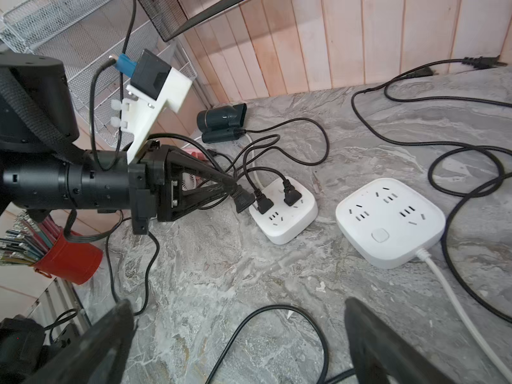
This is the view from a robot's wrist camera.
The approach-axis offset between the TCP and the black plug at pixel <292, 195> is 24.9 cm.
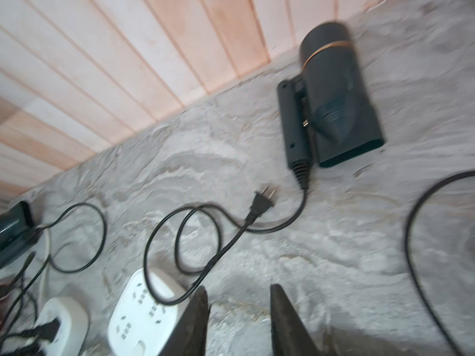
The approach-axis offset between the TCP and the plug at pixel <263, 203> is 15.9 cm.
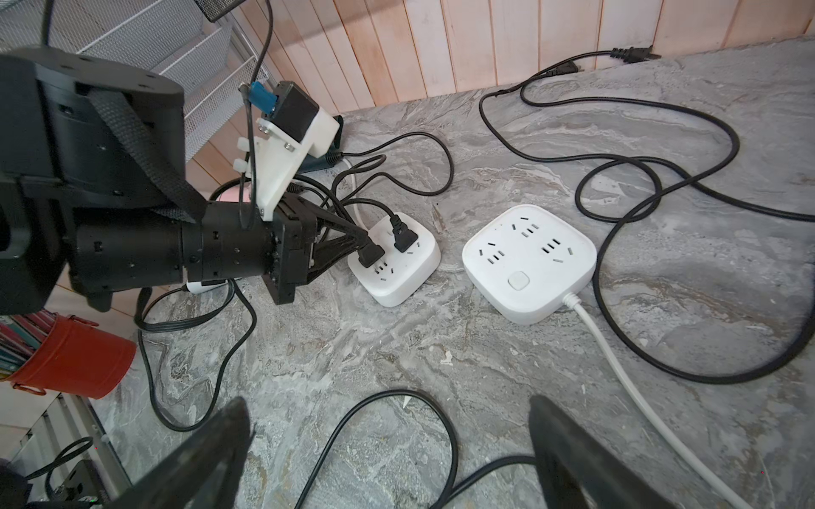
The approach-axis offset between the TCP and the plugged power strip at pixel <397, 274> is 21.6 cm.
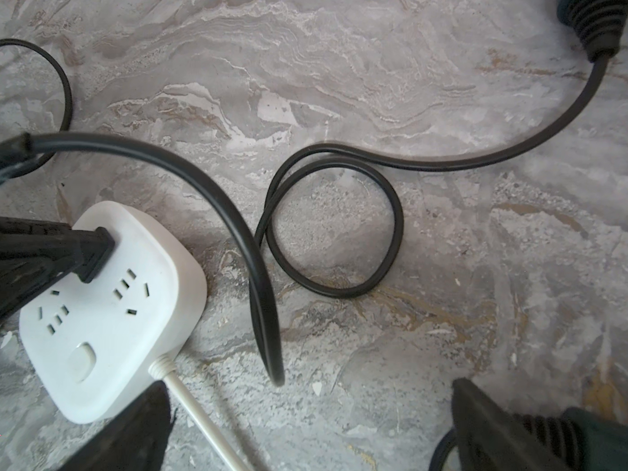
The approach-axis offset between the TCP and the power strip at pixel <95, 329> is 6.3 cm.
